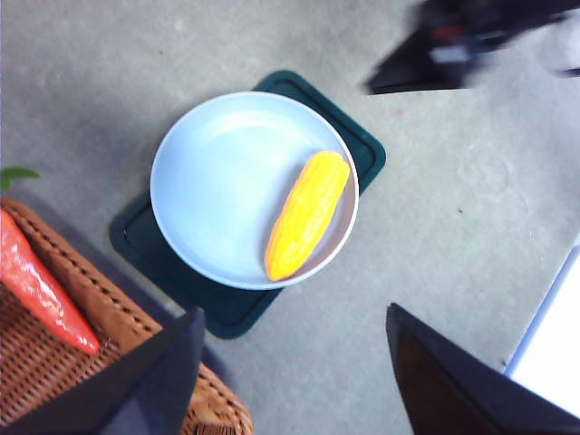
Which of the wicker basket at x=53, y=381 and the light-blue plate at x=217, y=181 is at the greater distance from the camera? light-blue plate
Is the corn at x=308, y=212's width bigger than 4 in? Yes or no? No
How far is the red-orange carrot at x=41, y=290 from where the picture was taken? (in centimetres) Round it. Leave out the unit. 33
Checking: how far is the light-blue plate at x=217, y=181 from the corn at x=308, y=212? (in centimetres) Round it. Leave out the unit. 10
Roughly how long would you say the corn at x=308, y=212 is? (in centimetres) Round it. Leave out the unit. 14
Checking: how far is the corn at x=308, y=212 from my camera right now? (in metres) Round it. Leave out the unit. 0.39
